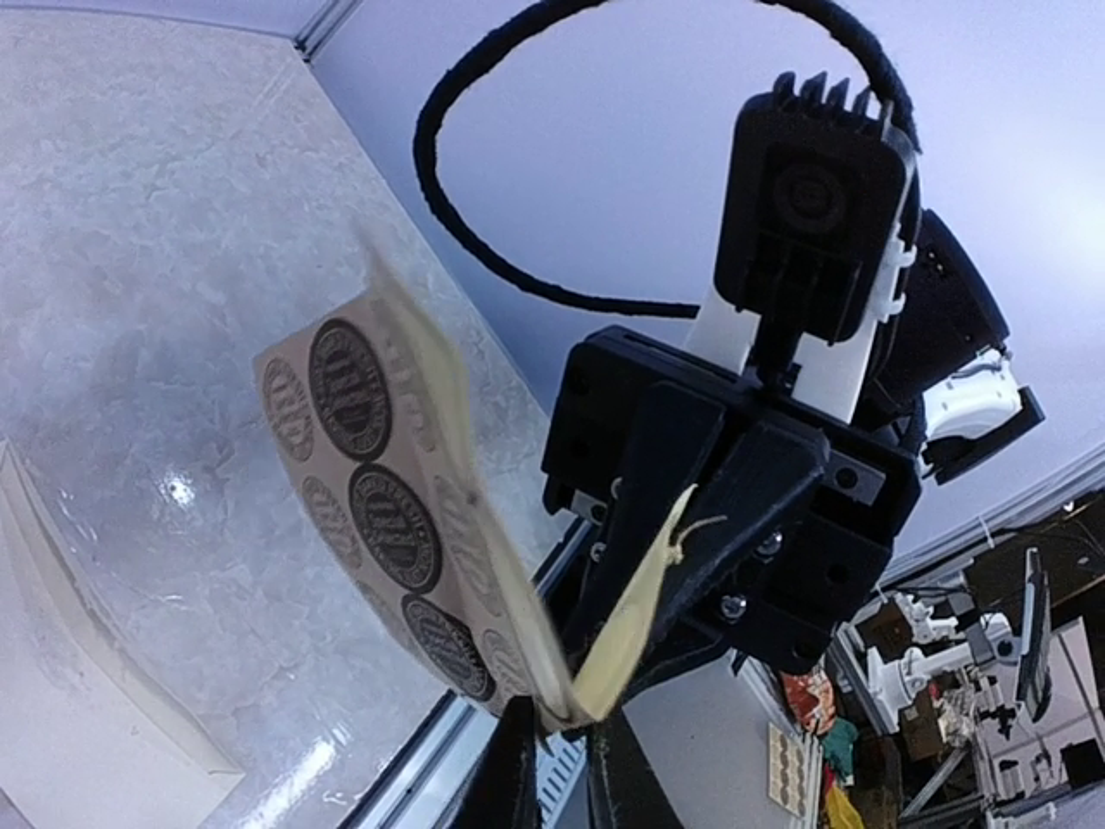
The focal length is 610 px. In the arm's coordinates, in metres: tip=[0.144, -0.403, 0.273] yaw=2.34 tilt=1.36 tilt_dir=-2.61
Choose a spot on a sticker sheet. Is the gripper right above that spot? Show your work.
Sticker sheet: pixel (373, 501)
Going straight down, the gripper lands at: (157, 783)
Gap right in the picture ≈ -0.033 m, ignoring height (the point only appears right of the landing spot because of the viewpoint)
Gap up in the picture ≈ 0.036 m
Picture right, in the arm's axes = (cos(yaw), sin(yaw)) = (cos(2.34), sin(2.34)) = (-0.696, 0.718)
Picture up, in the arm's axes = (-sin(yaw), cos(yaw)) = (-0.718, -0.696)
Move = gap right × picture right + gap up × picture up = -0.033 × (-0.696, 0.718) + 0.036 × (-0.718, -0.696) = (-0.003, -0.049) m
Target = tip + move = (0.144, -0.403) + (-0.003, -0.049) = (0.141, -0.452) m
Length of the move = √((-0.003)² + (-0.049)²) = 0.049 m
Lined up (within 0.02 m)? 0.049 ≥ 0.02, so no
